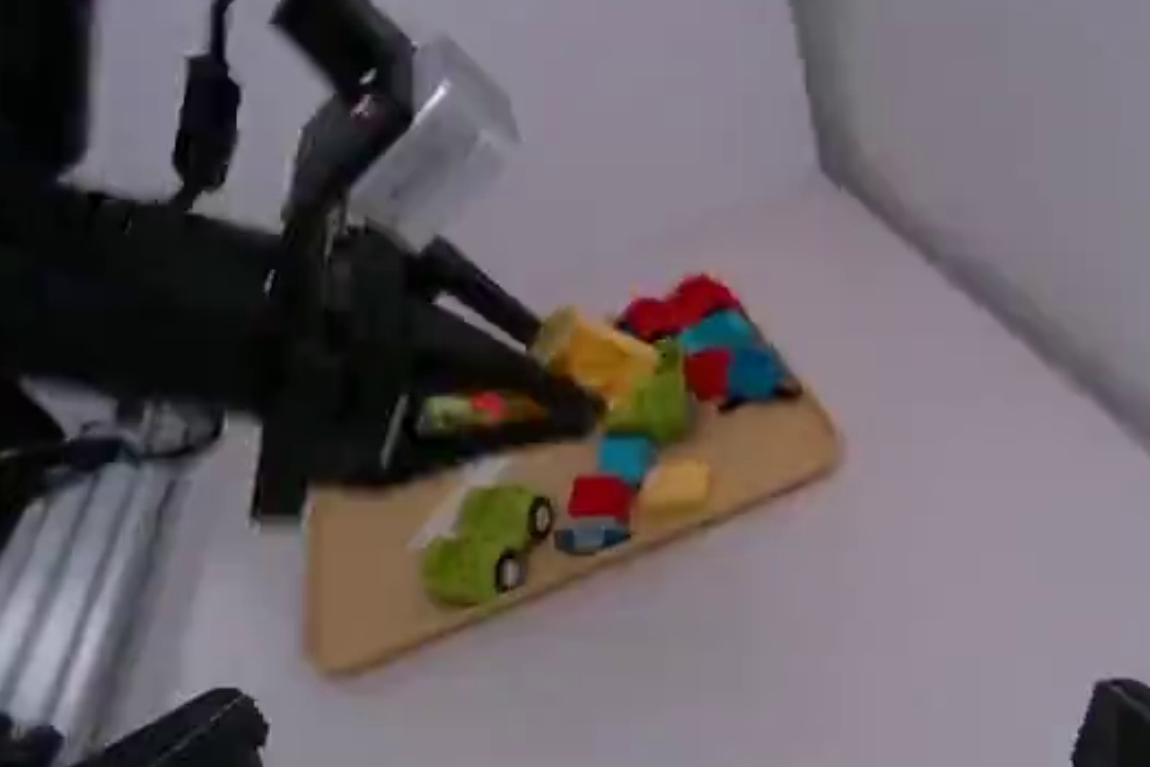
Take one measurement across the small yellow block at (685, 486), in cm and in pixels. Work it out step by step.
Actual span ≈ 4.2 cm
Opposite edges: (645, 486), (708, 486)
Span in pixels = 708 - 645 = 63 px
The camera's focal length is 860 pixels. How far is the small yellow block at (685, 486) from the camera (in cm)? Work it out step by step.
Distance = focal length · actual span / span in pixels = 860 · 4.2 / 63 = 57.3 cm
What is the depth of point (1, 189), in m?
0.206
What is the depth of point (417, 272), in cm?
27.0
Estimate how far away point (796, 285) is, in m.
0.735
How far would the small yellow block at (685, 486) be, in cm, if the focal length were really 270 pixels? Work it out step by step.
Distance = focal length · actual span / span in pixels = 270 · 4.2 / 63 = 18.0 cm
